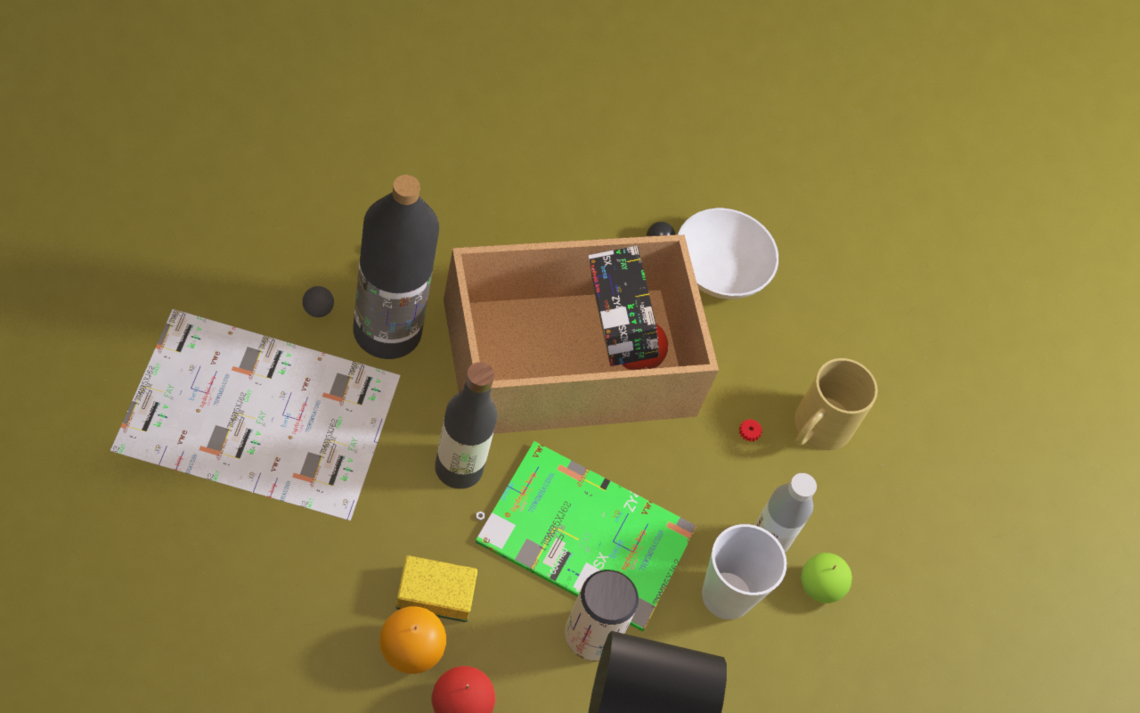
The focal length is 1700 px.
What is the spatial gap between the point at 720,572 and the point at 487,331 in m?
0.430

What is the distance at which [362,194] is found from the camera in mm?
2261

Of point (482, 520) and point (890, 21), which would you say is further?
point (890, 21)

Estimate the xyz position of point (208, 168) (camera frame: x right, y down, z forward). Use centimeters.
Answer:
(-47.8, -24.8, 224.2)

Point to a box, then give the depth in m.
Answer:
(624,306), 2.066 m

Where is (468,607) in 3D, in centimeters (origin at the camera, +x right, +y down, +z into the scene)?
(-11.6, 28.9, 195.2)

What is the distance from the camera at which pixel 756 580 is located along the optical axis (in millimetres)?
2034

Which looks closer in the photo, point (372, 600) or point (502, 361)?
point (372, 600)

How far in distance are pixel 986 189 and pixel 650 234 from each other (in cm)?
52.7

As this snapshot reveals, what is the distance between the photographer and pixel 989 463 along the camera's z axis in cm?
220.6

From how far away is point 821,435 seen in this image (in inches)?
84.56

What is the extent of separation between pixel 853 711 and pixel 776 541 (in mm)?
226

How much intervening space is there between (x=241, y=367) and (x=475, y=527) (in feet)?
1.163

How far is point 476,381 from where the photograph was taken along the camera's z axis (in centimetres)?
187.7

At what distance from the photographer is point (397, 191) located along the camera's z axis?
6.208 feet

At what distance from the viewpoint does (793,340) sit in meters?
2.254

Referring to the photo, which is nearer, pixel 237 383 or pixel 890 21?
pixel 237 383

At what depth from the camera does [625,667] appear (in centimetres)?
120.1
